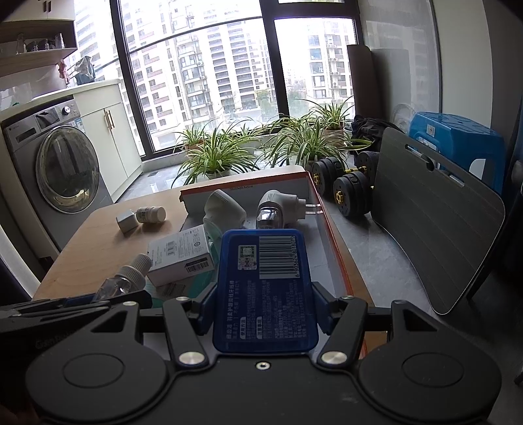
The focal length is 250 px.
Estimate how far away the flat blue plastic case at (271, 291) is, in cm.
13.4
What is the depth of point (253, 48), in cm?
148.4
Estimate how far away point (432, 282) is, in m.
0.581
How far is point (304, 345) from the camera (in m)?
0.106
